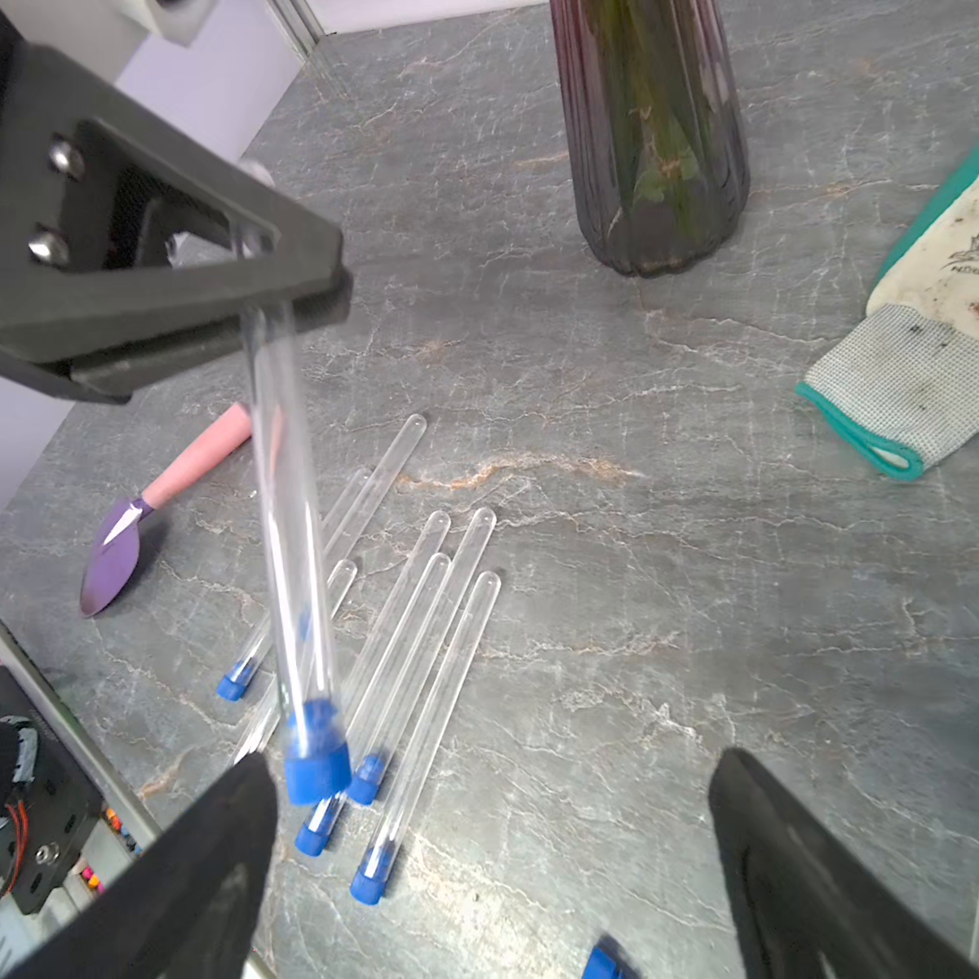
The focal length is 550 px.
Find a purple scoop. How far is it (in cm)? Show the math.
Position in the image: (112, 559)
Edges: (95, 613), (133, 499)
Size in the image = √((133 - 95)² + (613 - 499)²) = 120 px
Physical size ≈ 8.8 cm
Depth = focal length × physical size / size in the image = 550 × 8.8 / 120 = 40.3 cm
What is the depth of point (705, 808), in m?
0.236
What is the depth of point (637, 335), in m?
0.342
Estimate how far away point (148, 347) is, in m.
0.141
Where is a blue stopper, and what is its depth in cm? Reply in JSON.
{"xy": [368, 888], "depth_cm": 26.8}
